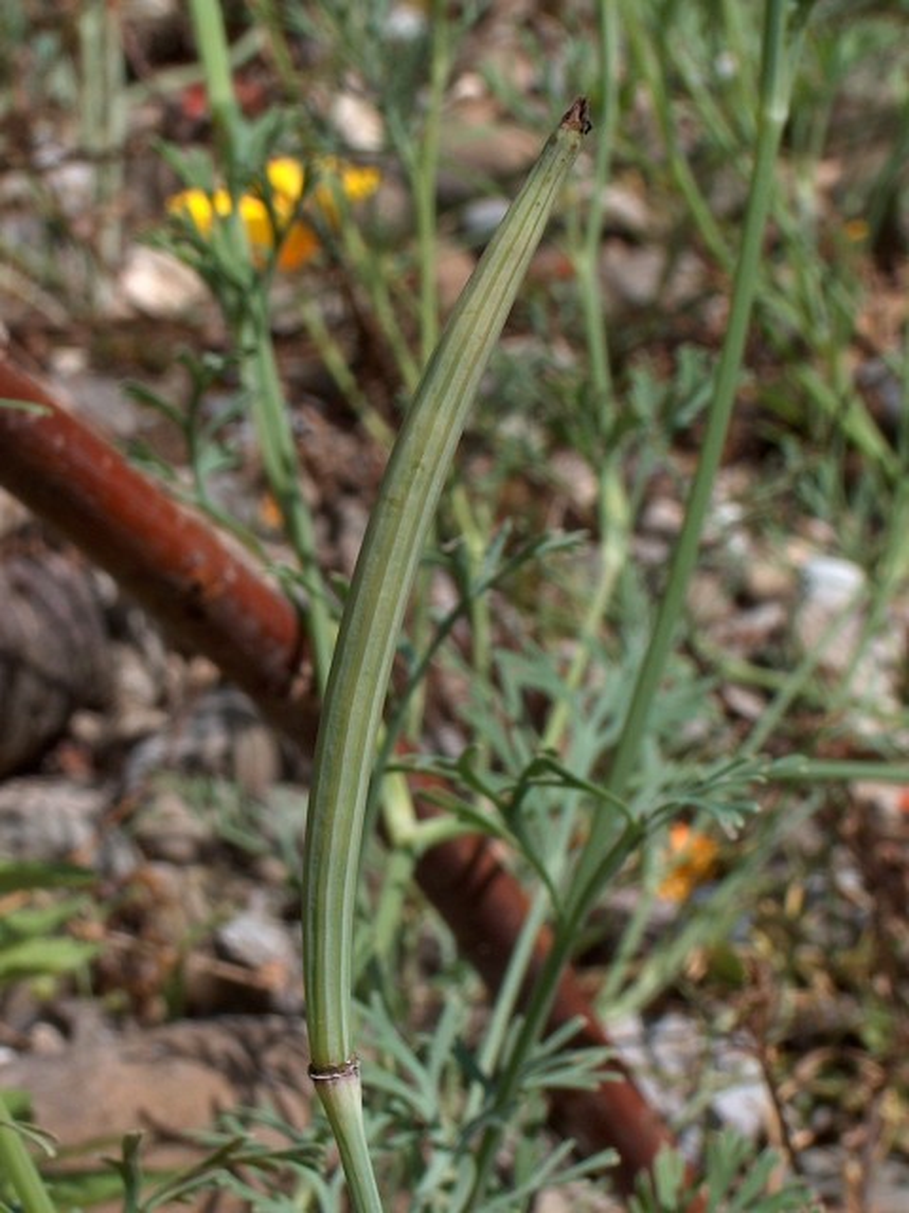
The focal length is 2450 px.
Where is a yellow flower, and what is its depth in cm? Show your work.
Pixel: (281, 205)
Opposite edges: (171, 213), (377, 186)
Span in pixels = sqrt((377 - 171)**2 + (213 - 186)**2) = 208 px
True span ~ 3.0 cm
Depth = focal length * true span / span in pixels = 2450 * 3.0 / 208 = 35.3 cm
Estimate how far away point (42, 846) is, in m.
0.360
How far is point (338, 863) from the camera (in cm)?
18.8
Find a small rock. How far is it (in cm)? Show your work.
Pixel: (160, 285)
Opposite edges: (124, 266), (199, 306)
Span in pixels = sqrt((199 - 124)**2 + (306 - 266)**2) = 85 px
True span ~ 1.7 cm
Depth = focal length * true span / span in pixels = 2450 * 1.7 / 85 = 49.0 cm
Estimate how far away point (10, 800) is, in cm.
36.7
